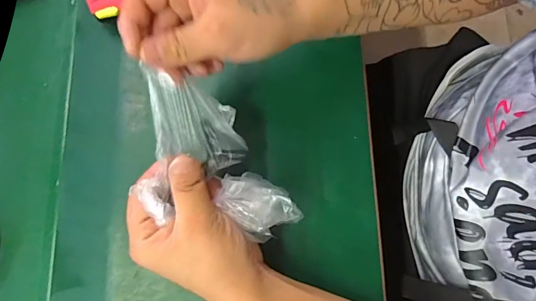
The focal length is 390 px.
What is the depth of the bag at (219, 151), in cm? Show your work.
Edges: (141, 64), (258, 243)
Physical size ≈ 16.9 cm
Apparent size = √((258 - 141)² + (243 - 64)²) = 214 px
Distance = focal length · physical size / apparent size = 390 · 16.9 / 214 = 30.8 cm
